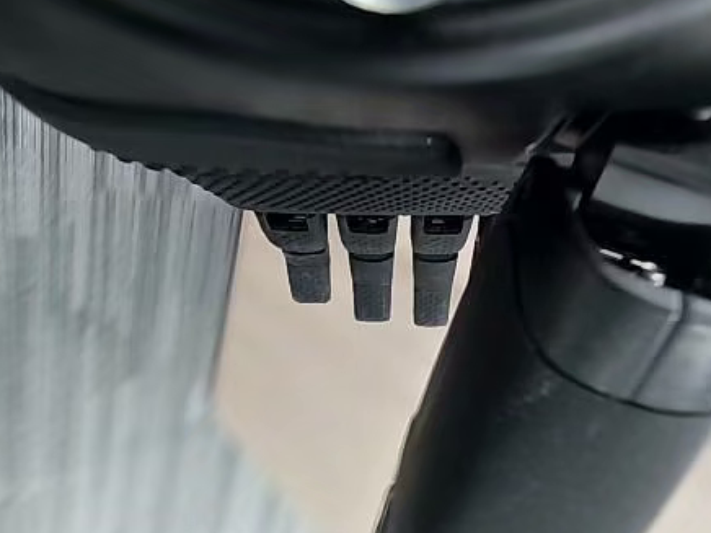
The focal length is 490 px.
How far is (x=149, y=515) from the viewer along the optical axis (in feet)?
3.185

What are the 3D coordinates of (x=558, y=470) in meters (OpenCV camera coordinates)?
(0.025, 0.025, 0.058)

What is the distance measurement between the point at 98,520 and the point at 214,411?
0.861ft

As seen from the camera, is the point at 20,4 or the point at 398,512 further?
the point at 398,512

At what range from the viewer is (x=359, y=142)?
0.062 meters

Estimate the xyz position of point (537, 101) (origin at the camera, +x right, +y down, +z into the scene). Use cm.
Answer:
(1.9, -1.7, 5.1)

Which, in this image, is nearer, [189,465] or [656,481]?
[656,481]

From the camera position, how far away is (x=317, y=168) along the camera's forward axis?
0.224 ft

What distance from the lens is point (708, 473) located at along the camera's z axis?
0.317 meters

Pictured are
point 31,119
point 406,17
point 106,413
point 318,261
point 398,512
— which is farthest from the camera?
point 106,413

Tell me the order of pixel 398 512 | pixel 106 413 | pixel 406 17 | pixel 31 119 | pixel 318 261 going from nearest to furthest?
pixel 406 17
pixel 398 512
pixel 318 261
pixel 31 119
pixel 106 413

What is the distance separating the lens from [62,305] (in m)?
0.741

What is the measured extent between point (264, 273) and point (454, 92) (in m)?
0.707

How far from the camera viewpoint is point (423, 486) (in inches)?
2.76

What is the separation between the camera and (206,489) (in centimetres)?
104.0

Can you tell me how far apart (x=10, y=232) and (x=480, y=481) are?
75.4cm

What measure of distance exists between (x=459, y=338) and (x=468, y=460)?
0.016 m

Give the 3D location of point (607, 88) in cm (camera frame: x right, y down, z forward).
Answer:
(2.5, -1.8, 4.8)

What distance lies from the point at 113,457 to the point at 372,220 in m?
0.918

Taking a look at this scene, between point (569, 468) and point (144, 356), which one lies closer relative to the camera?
point (569, 468)

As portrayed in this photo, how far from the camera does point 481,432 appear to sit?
6.0 centimetres

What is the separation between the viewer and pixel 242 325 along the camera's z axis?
80.6 cm

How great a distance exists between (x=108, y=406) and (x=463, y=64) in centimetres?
92.2
